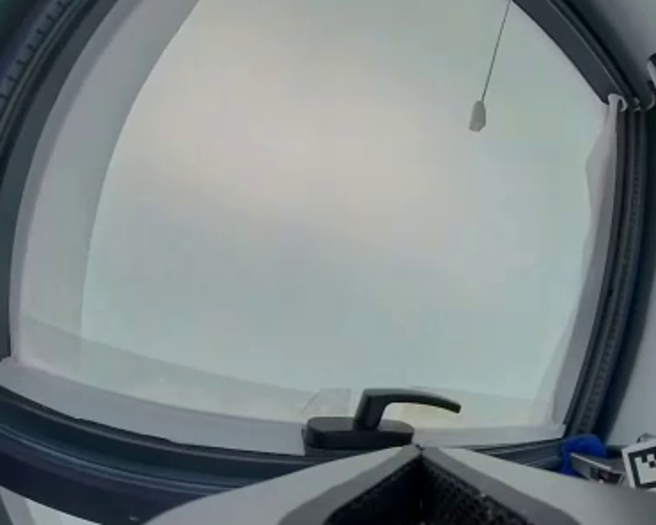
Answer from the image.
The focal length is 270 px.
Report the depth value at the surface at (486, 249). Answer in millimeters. 295 mm
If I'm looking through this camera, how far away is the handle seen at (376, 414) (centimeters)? 23.7 cm
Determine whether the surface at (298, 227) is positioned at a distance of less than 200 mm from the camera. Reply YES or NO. NO
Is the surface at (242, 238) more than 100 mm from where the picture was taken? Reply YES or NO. YES
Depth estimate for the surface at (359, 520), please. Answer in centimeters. 5.8 cm
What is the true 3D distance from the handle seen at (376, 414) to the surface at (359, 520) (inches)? 7.8 in
